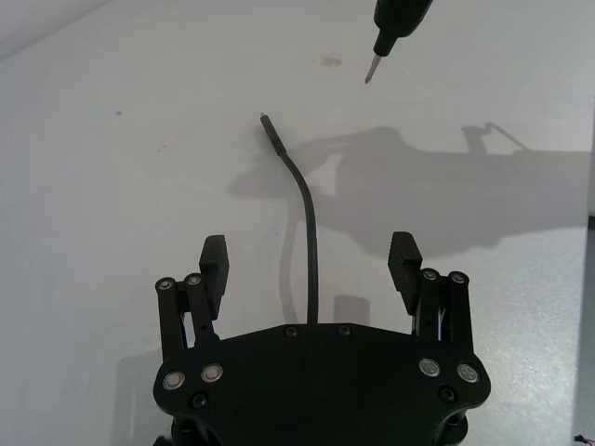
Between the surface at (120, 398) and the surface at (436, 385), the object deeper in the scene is the surface at (120, 398).
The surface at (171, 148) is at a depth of 29.6 cm.
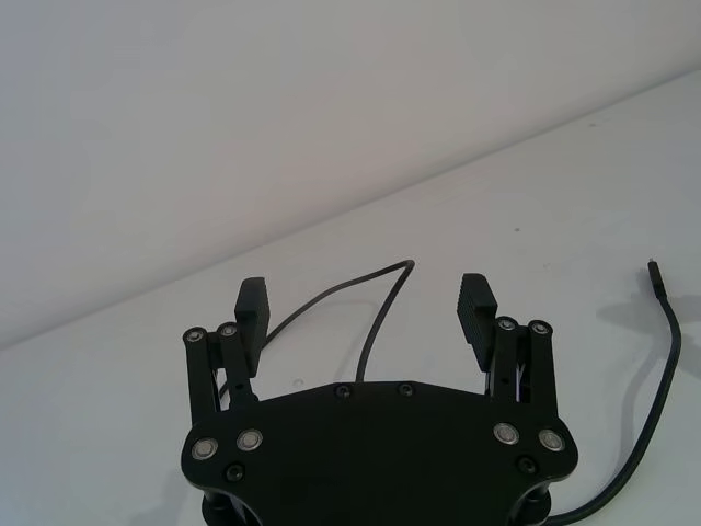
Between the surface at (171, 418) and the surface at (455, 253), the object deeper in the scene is the surface at (455, 253).
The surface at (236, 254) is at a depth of 51.6 cm.
